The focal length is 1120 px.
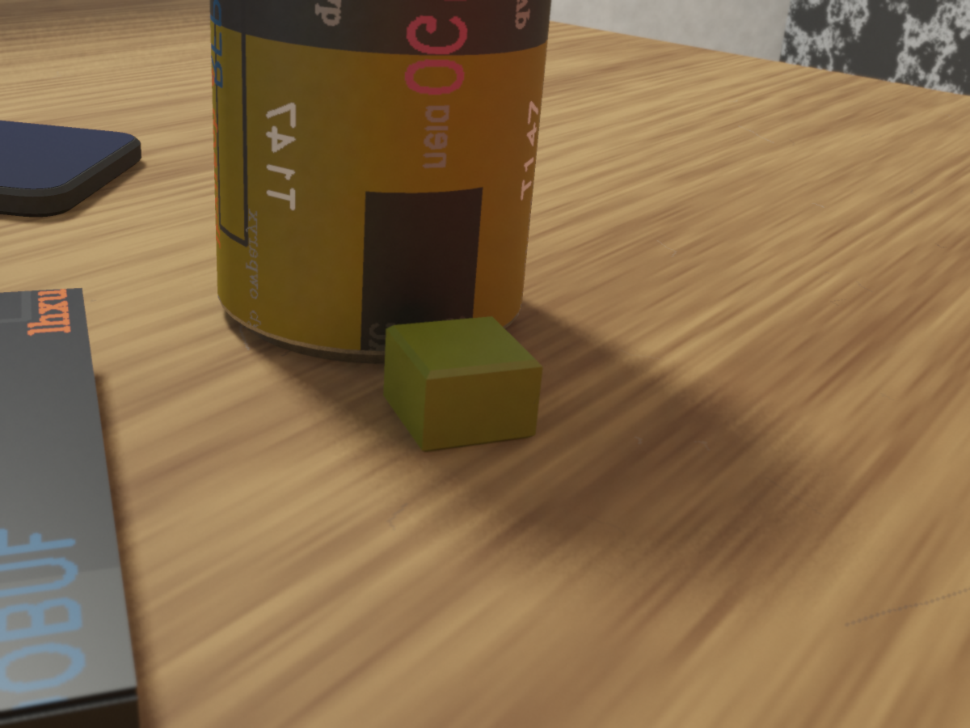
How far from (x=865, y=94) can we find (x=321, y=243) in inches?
17.60

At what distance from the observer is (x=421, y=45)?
8.51 inches

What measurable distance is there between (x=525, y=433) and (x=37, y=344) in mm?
94

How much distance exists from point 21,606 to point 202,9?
605 millimetres

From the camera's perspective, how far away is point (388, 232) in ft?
0.758

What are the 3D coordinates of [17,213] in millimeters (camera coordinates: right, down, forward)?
(-132, -42, 316)

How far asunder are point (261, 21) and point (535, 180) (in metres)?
0.184

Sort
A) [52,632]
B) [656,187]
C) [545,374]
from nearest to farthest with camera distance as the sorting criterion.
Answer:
[52,632] → [545,374] → [656,187]

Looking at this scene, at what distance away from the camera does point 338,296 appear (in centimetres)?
23.7

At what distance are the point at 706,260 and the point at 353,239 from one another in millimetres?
135

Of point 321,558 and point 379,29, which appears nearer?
point 321,558

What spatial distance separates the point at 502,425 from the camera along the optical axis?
21.7 cm

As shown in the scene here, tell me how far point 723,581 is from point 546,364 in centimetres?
8.4

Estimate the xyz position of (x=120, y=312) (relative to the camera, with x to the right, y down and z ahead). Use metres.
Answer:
(-0.085, -0.012, 0.263)

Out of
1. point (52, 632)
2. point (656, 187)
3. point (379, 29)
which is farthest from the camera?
point (656, 187)

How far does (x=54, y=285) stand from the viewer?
274 millimetres

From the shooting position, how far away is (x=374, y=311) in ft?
0.781

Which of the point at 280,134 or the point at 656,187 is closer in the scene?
the point at 280,134

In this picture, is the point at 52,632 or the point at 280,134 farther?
the point at 280,134

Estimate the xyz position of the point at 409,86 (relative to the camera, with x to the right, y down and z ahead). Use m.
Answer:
(-0.015, -0.054, 0.219)

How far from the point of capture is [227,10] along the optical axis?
22.6cm

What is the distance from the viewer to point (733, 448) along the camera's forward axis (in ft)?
0.739

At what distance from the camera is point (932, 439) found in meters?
0.235
